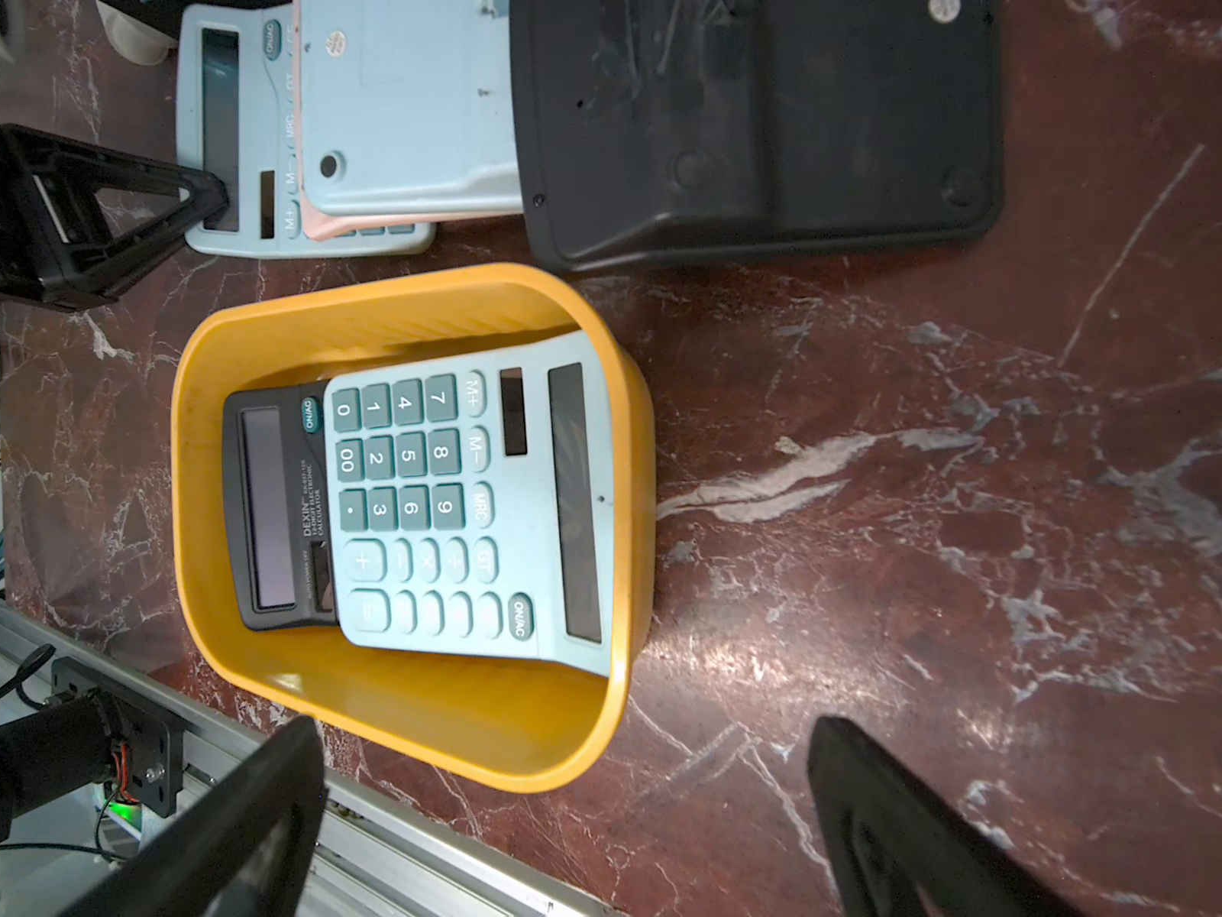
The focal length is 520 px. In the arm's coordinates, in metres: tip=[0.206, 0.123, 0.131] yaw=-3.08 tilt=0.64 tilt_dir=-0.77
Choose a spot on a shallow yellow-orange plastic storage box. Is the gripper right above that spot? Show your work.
Shallow yellow-orange plastic storage box: pixel (506, 720)
Spot straight below the gripper: (705, 588)
Offset right in the picture ≈ -0.066 m
Offset up in the picture ≈ -0.046 m
Picture right, in the arm's axes = (cos(yaw), sin(yaw)) = (cos(-3.08), sin(-3.08)) = (-0.998, -0.062)
Picture up, in the arm's axes = (-sin(yaw), cos(yaw)) = (0.062, -0.998)
Move = offset right * picture right + offset up * picture up = -0.066 * (-0.998, -0.062) + (-0.046) * (0.062, -0.998) = (0.063, 0.050) m
Target = tip + move = (0.206, 0.123) + (0.063, 0.050) = (0.269, 0.173) m
Length of the move = sqrt(0.063^2 + 0.050^2) = 0.080 m
Lined up (within 0.02 m)? 0.080 >= 0.02, so no
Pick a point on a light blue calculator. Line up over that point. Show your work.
Light blue calculator: pixel (236, 78)
Spot straight below the gripper: (705, 588)
Offset right in the picture ≈ -0.246 m
Offset up in the picture ≈ 0.239 m
Picture right, in the arm's axes = (cos(yaw), sin(yaw)) = (cos(-3.08), sin(-3.08)) = (-0.998, -0.062)
Picture up, in the arm's axes = (-sin(yaw), cos(yaw)) = (0.062, -0.998)
Move = offset right * picture right + offset up * picture up = -0.246 * (-0.998, -0.062) + 0.239 * (0.062, -0.998) = (0.260, -0.223) m
Target = tip + move = (0.206, 0.123) + (0.260, -0.223) = (0.466, -0.100) m
Length of the move = sqrt(0.260^2 + (-0.223)^2) = 0.343 m
Lined up already (within 0.02 m)? 0.343 >= 0.02, so no
